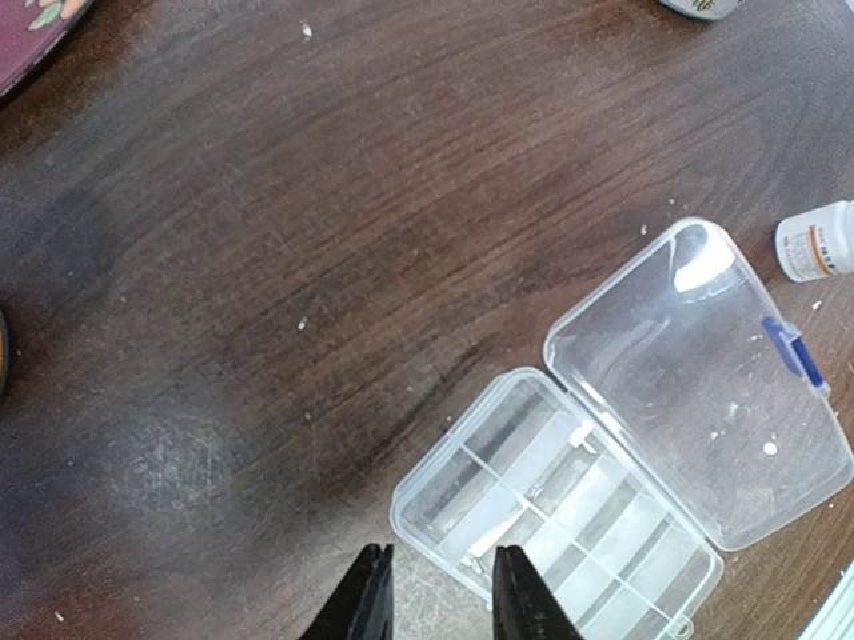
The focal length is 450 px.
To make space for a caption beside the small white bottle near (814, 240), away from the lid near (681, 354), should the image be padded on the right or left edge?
Right.
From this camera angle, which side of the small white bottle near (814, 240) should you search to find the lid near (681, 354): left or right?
Left.
